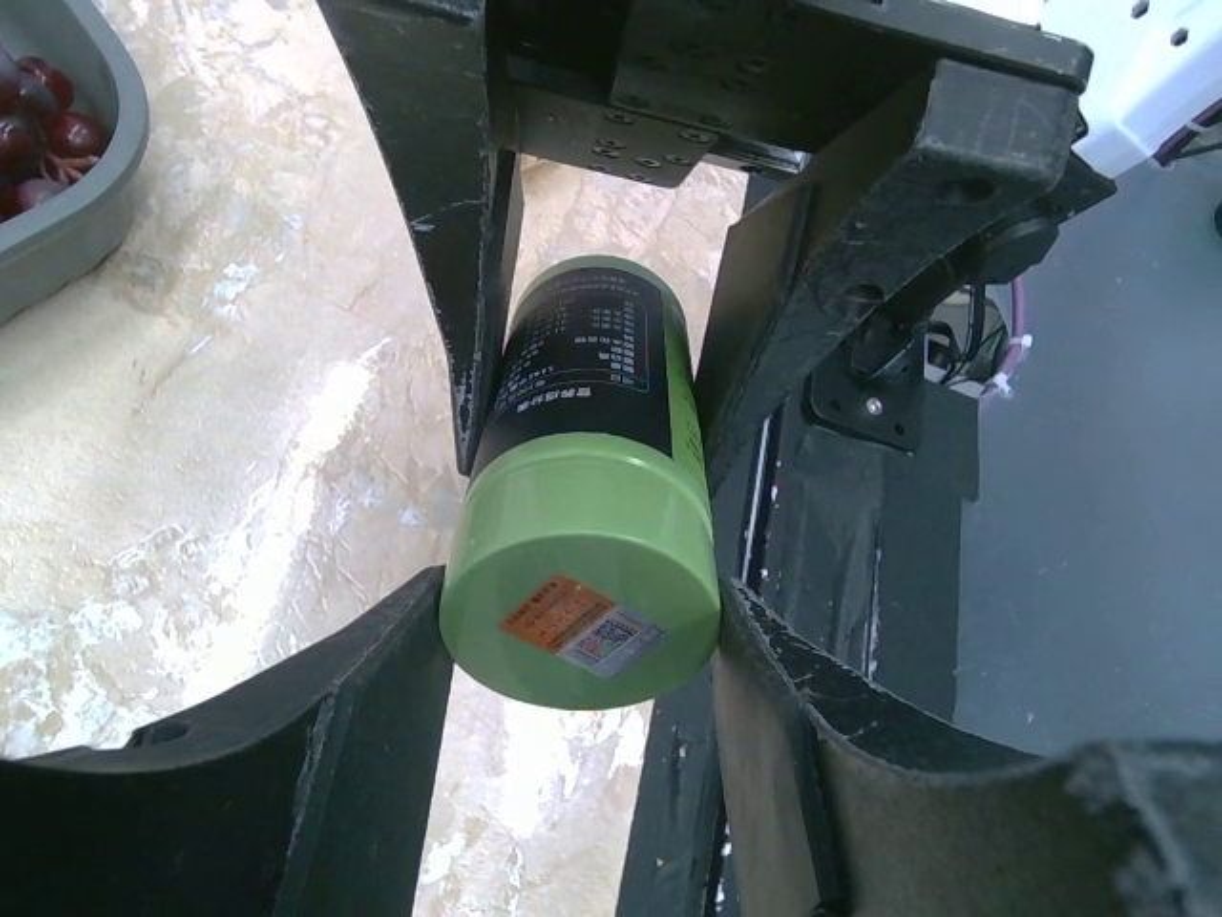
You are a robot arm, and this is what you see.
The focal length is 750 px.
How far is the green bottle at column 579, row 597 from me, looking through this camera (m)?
0.124m
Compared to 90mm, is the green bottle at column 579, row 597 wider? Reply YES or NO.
NO
